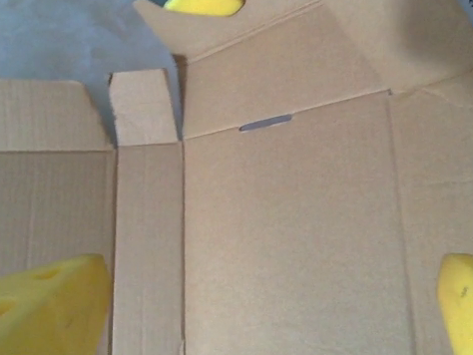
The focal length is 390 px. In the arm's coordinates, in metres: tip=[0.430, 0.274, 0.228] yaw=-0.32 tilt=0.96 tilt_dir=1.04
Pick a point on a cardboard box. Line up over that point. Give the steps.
Cardboard box: at (284, 232)
Spot straight below the gripper: (192, 307)
Gap right in the image ≈ 0.037 m
Gap up in the image ≈ 0.033 m
Image right, in the arm's axes = (cos(yaw), sin(yaw)) = (cos(-0.32), sin(-0.32)) = (0.949, -0.315)
Image up, in the arm's axes = (-sin(yaw), cos(yaw)) = (0.315, 0.949)
Move = gap right × image right + gap up × image up = 0.037 × (0.949, -0.315) + 0.033 × (0.315, 0.949) = (0.046, 0.020) m
Target = tip + move = (0.430, 0.274) + (0.046, 0.020) = (0.476, 0.294) m
Distance to move = √(0.046² + 0.020²) = 0.050 m
Lined up to begin with (within 0.02 m)? 0.050 ≥ 0.02, so no
